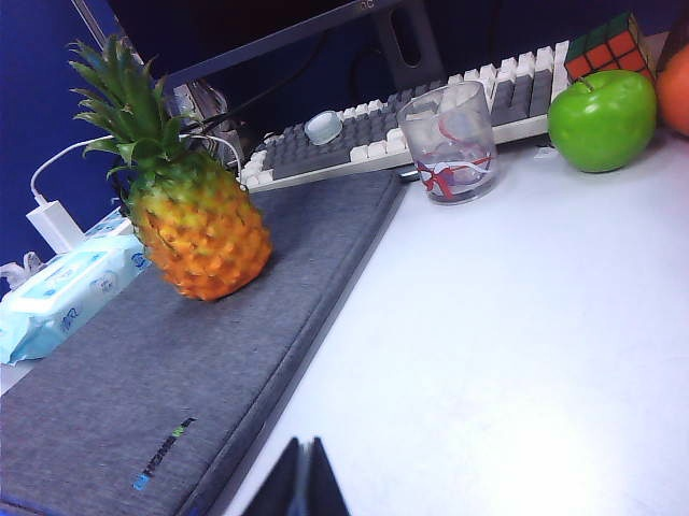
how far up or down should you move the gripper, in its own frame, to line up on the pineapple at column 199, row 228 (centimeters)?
down: 10.9 cm

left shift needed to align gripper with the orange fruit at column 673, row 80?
no

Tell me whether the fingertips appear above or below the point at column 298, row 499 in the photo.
above

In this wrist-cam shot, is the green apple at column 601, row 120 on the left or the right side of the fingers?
right

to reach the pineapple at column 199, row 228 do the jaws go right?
no

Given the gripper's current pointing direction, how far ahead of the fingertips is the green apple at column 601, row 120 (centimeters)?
around 32.2 cm

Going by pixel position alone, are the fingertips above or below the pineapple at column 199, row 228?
below

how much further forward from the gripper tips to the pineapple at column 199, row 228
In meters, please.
around 0.291 m

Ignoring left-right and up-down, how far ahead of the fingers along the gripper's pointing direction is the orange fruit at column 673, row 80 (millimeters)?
around 334 mm

